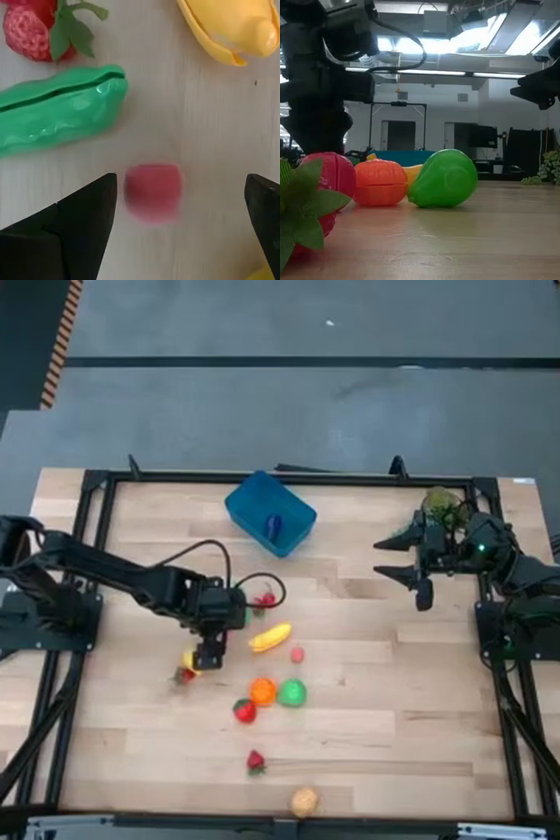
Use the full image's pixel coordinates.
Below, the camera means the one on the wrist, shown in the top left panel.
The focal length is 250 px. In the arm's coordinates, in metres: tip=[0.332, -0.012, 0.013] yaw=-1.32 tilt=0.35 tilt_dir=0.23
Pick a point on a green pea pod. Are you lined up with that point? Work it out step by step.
Green pea pod: pixel (23, 115)
Where the gripper would land: (176, 185)
Error right in the picture ≈ -0.060 m
Error up in the picture ≈ 0.030 m
Picture right, in the arm's axes = (cos(yaw), sin(yaw)) = (cos(-1.32), sin(-1.32)) = (0.248, -0.969)
Picture up, in the arm's axes = (-sin(yaw), cos(yaw)) = (0.969, 0.248)
Move = error right × picture right + error up × picture up = -0.060 × (0.248, -0.969) + 0.030 × (0.969, 0.248) = (0.014, 0.066) m
Goal = tip + move = (0.332, -0.012) + (0.014, 0.066) = (0.346, 0.054) m
Length of the move = √(0.014² + 0.066²) = 0.067 m
Lined up (within 0.02 m)? 0.067 ≥ 0.02, so no
